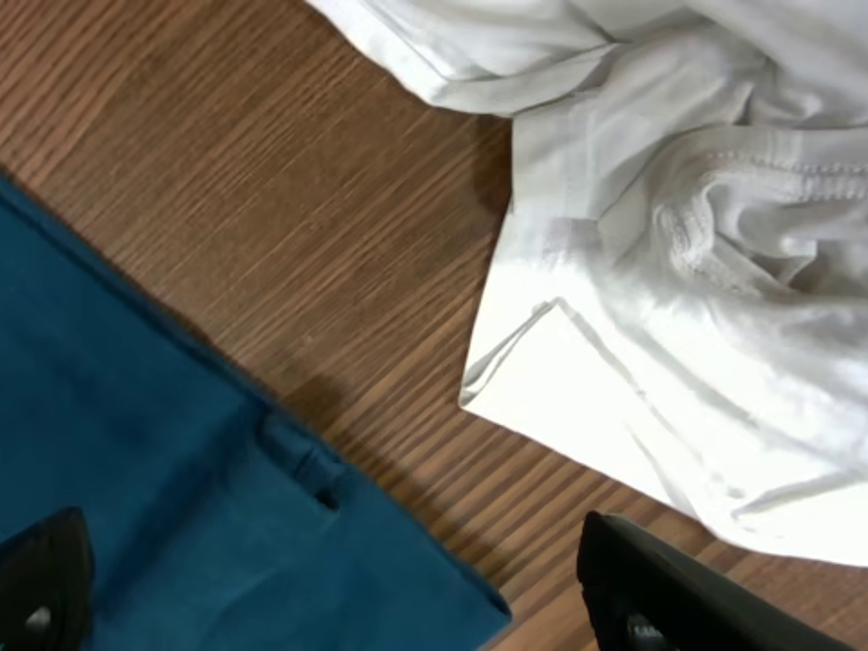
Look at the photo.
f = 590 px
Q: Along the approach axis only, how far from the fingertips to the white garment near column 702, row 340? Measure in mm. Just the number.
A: 89
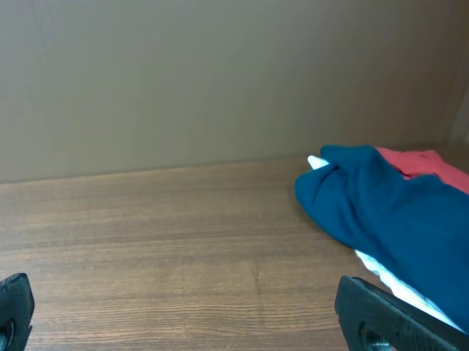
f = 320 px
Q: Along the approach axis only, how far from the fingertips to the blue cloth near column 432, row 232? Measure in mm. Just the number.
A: 194
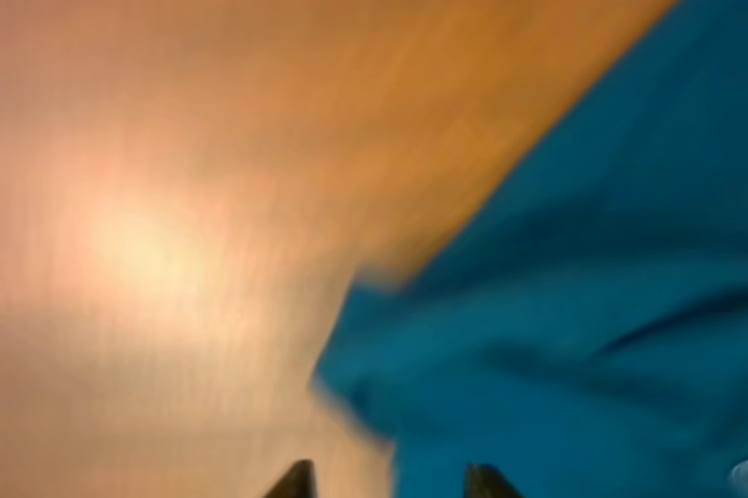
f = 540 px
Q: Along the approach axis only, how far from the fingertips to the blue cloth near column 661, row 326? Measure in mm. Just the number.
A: 107
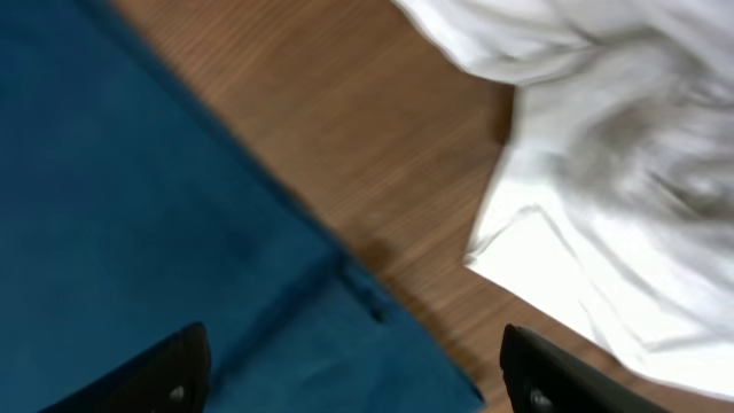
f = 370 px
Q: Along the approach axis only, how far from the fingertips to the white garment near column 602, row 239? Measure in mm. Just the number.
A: 86
